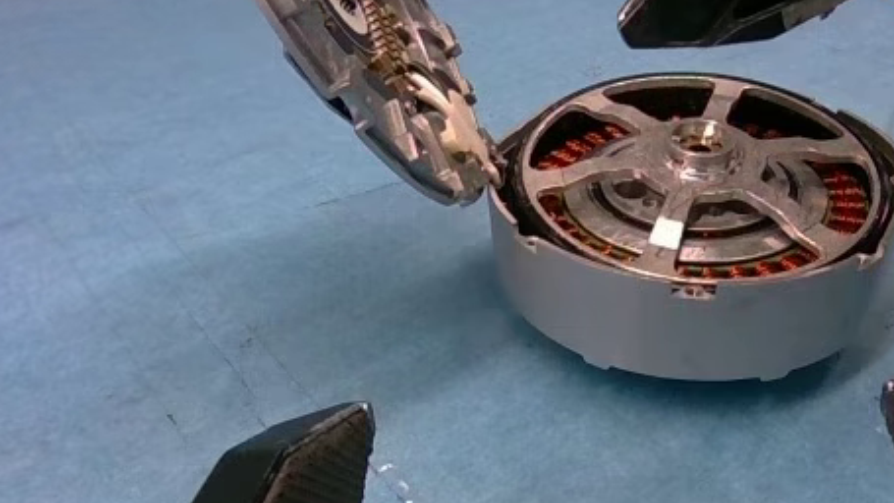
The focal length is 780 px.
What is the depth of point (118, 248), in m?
0.21
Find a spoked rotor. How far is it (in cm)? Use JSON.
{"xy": [702, 191], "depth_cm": 16.4}
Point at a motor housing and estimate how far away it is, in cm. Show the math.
Pixel: (692, 319)
Opposite edges: (490, 194), (883, 257)
Span in the image = √((883 - 490)² + (257 - 194)²) = 398 px
True span ≈ 8.1 cm
Distance = focal length · true span / span in the image = 780 · 8.1 / 398 = 15.9 cm
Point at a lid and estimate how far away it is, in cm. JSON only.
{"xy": [340, 2], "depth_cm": 14.5}
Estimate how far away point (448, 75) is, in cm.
17.6
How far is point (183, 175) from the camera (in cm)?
23.6
